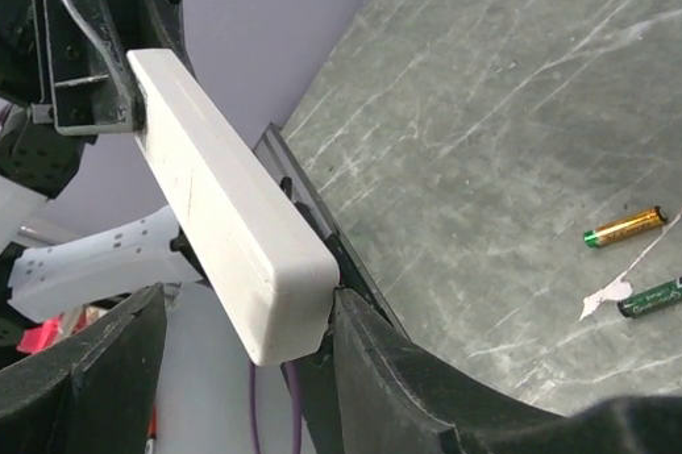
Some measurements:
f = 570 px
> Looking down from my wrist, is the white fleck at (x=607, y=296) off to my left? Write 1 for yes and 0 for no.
0
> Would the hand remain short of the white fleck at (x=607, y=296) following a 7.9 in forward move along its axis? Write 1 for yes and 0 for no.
0
